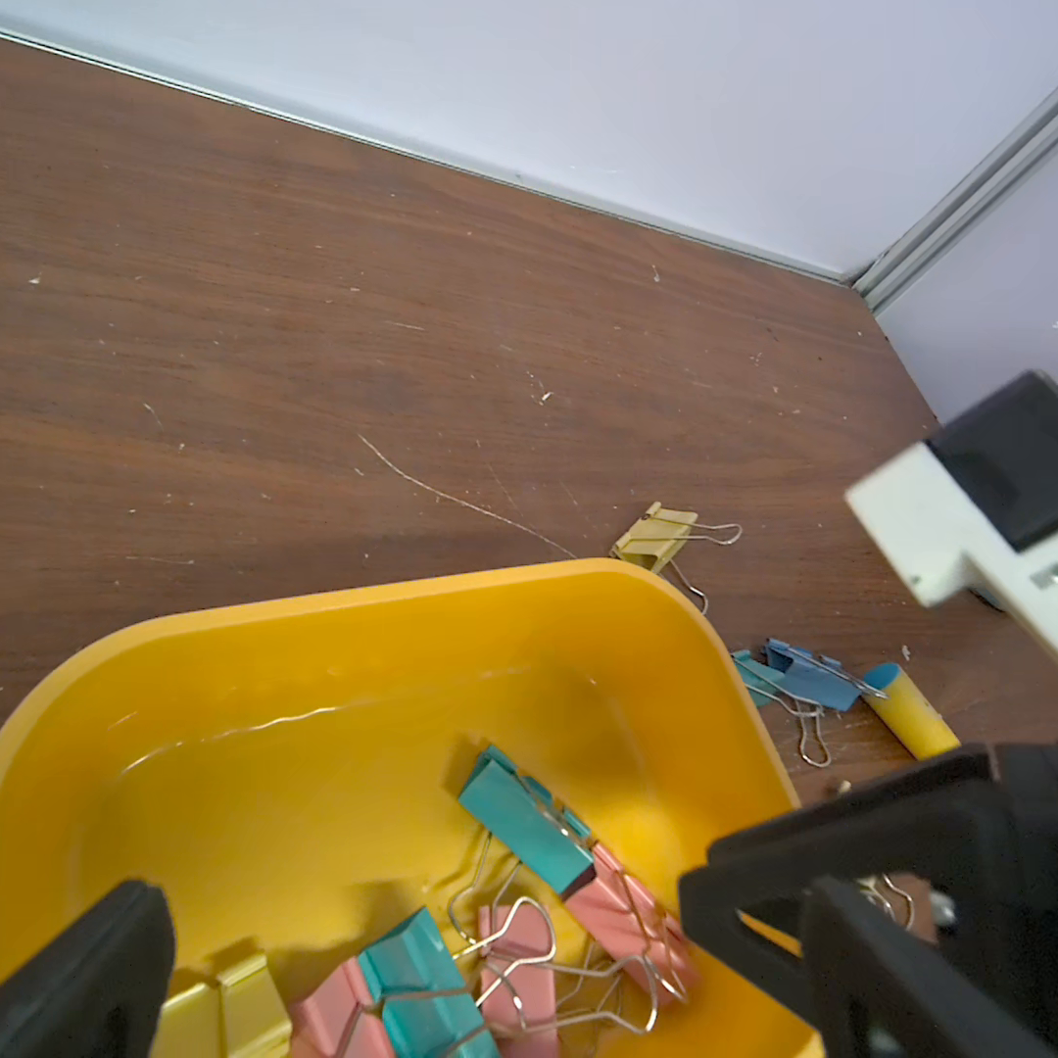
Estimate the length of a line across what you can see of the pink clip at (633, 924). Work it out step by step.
True size: about 2.8 cm
Endpoints: (605, 951), (657, 902)
Size in pixels = sqrt((657 - 605)^2 + (951 - 902)^2) = 71 px
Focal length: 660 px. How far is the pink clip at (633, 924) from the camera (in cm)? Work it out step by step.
Distance = focal length * true size / size in pixels = 660 * 2.8 / 71 = 26.0 cm
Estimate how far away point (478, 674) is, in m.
0.286
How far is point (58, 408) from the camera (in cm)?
27.1
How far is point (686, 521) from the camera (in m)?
0.373
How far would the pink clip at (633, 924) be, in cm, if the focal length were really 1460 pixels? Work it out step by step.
Distance = focal length * true size / size in pixels = 1460 * 2.8 / 71 = 57.6 cm
